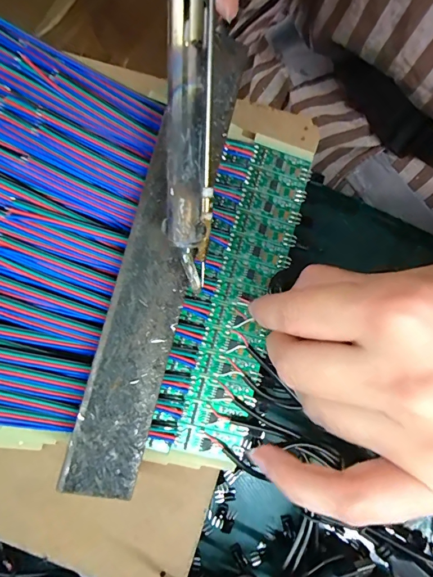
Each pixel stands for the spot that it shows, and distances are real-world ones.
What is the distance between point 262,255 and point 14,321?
4.63 inches

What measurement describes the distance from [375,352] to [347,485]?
0.041 m

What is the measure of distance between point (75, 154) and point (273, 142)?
0.328 ft

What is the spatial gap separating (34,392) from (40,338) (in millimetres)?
22

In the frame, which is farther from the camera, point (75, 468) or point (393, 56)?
point (393, 56)

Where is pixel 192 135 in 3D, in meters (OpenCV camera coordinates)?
(-0.008, -0.053, 0.129)

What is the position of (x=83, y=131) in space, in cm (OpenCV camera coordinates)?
(-5.9, -7.0, 16.7)

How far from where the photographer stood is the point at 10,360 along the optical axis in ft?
0.507

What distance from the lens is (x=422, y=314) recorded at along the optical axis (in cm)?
10.0

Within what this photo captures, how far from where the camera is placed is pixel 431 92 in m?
0.184

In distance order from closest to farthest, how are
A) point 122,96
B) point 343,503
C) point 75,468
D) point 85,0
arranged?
point 343,503
point 75,468
point 122,96
point 85,0

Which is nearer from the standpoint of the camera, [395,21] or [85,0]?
[395,21]

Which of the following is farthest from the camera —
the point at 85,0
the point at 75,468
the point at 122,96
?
the point at 85,0

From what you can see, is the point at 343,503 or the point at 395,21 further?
the point at 395,21

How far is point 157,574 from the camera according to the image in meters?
0.176

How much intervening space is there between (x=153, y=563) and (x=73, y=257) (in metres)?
0.148

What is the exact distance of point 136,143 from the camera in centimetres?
17.7

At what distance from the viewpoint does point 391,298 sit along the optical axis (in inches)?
4.14

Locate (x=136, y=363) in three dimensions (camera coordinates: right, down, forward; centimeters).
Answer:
(-3.4, 3.1, 15.9)

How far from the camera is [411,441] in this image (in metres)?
0.107

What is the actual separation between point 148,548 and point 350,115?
0.285 meters

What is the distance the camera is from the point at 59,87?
16.2 cm

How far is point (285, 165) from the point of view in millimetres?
198
